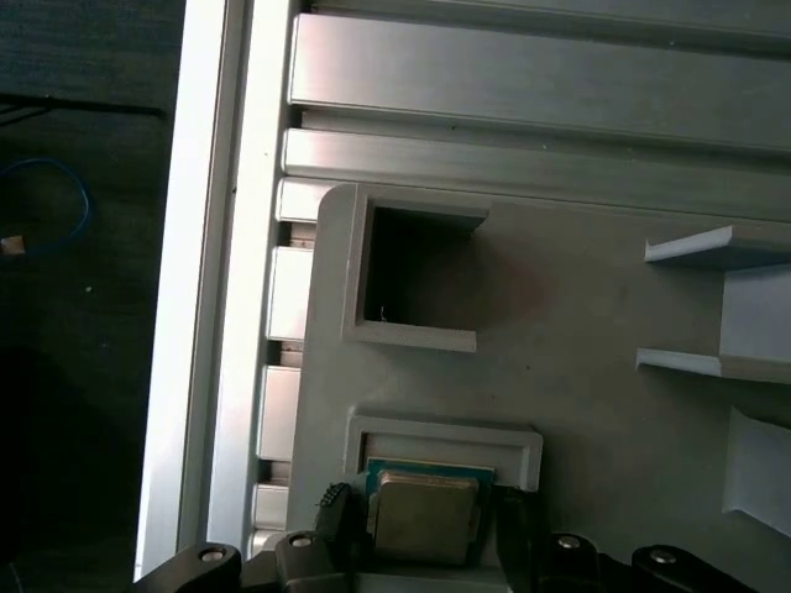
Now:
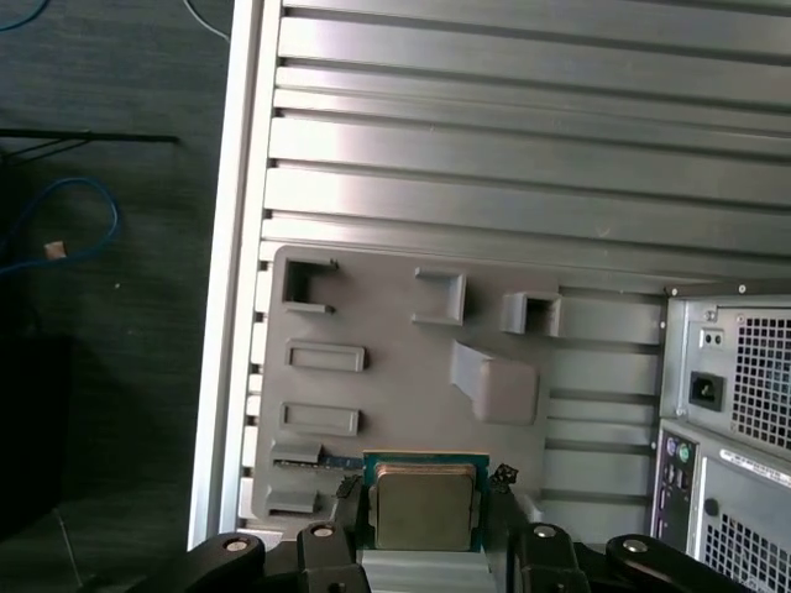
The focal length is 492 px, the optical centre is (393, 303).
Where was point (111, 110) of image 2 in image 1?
[82, 77]
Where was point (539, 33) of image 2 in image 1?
out of view
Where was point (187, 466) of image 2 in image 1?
hidden
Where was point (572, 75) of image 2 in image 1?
out of view
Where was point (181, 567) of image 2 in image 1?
on the gripper
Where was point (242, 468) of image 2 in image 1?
out of view
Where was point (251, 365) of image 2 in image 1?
[265, 464]
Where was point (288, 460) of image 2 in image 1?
out of view
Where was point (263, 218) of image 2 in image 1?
[293, 127]
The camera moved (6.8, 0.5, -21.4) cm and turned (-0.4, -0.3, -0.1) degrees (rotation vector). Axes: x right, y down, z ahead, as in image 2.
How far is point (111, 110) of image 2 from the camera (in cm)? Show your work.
Match in image 1: (82, 77)
Lens distortion: small
Corrected for the turn = (82, 77) rotated by (0.4, 0.3, 0.1) degrees = (85, 73)
Parallax in y = 73 - 110 = -37 px
Pixels from centre = 73 - 303 = -230 px
Depth = (focal length * move down - pixels from centre * move ahead) / parallax = (492 * 0.5 - (-230) * (-21.4)) / (-37) = (246 - 4922) / (-37) = -4676 / (-37) = 126.4 cm
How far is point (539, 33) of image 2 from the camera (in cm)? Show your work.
Match in image 1: out of view, so can't triangulate
Estimated depth ~ 38.3 cm
